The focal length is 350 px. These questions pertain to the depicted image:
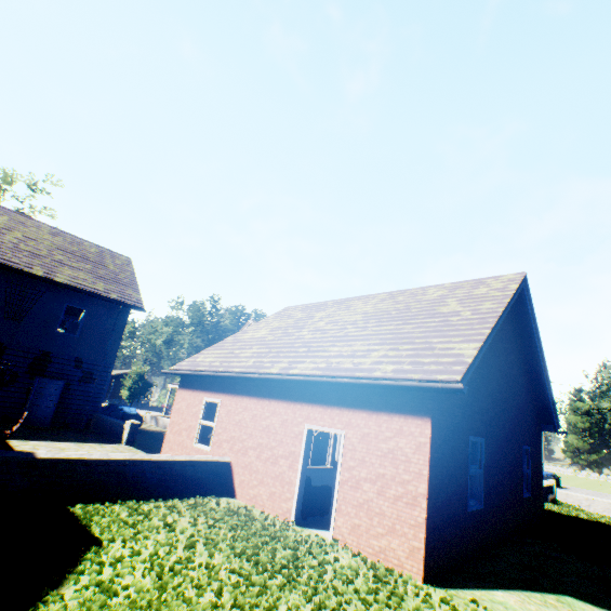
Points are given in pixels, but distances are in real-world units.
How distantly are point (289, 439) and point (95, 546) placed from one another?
4.43 meters

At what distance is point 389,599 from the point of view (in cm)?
479

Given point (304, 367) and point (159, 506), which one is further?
point (304, 367)

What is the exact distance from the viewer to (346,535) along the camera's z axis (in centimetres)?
679

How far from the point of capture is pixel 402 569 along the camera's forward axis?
5868mm

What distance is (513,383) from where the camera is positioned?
10.8m

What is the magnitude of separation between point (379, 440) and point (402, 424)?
640 millimetres

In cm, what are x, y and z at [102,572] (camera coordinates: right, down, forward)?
(-266, 353, 452)

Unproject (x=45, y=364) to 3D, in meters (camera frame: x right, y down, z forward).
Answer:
(-12.70, 3.01, 17.46)

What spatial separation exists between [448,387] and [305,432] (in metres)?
3.87

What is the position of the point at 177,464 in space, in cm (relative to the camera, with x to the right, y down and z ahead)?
(-325, 413, 888)

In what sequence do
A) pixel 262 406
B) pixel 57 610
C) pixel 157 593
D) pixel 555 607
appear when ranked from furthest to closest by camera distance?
pixel 262 406
pixel 555 607
pixel 157 593
pixel 57 610

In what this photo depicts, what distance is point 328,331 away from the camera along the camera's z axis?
11722mm

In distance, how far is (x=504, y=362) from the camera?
10342mm

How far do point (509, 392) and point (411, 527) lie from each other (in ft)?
21.2

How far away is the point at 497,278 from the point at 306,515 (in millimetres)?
9278

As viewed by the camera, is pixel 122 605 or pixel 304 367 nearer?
pixel 122 605

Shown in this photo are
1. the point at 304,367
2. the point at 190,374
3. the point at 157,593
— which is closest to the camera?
the point at 157,593

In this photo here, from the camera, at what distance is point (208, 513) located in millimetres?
7421

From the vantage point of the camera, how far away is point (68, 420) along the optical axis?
17809 mm

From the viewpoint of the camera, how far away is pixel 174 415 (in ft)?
42.6

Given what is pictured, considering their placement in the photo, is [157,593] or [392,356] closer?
[157,593]

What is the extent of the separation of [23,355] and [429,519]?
62.5 feet
